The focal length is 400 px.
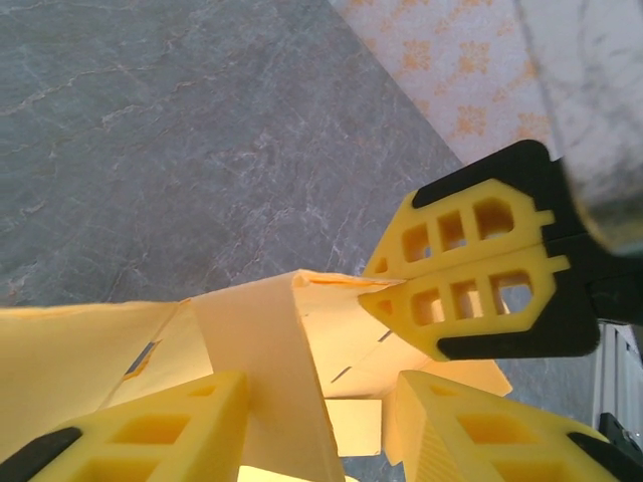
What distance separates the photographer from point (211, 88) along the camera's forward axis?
0.38 metres

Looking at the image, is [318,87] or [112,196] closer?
[112,196]

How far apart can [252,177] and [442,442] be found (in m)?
0.32

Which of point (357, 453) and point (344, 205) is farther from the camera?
point (344, 205)

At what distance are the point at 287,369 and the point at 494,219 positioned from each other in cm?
6.8

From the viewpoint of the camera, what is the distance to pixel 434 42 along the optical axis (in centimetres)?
62.8

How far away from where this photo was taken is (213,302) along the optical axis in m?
0.10

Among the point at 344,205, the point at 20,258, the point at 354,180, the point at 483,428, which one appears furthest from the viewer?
the point at 354,180

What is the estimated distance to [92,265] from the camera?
0.800 ft

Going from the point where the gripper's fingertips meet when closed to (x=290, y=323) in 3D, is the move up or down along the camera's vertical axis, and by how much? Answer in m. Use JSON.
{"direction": "up", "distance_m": 0.017}

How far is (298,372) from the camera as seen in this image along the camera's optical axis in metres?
0.08

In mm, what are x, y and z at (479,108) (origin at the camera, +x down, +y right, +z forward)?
(-214, 262, 631)

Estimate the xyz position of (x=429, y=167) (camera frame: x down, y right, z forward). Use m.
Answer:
(-0.106, 0.161, 0.562)

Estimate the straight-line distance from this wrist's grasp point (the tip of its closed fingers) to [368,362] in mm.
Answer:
156

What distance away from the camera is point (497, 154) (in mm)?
101

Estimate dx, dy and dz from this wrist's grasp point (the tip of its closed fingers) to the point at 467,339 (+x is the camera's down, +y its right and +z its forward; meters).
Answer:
(-0.009, 0.038, 0.009)

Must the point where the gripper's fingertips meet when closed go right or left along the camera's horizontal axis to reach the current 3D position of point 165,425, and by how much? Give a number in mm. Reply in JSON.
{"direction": "left", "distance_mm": 29}

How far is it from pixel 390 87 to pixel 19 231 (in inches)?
21.04

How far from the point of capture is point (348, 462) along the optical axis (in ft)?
0.91

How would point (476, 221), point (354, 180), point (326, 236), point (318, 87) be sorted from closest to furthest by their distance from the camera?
point (476, 221) → point (326, 236) → point (354, 180) → point (318, 87)

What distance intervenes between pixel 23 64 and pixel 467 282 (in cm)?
33.6

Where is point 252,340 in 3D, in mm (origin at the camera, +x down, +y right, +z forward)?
(23, -15, 91)

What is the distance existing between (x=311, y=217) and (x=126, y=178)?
0.536 feet

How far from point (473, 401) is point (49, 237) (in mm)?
253

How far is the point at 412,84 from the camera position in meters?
0.68

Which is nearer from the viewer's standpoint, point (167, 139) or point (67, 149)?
point (67, 149)

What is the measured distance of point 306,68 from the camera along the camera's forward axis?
499 millimetres
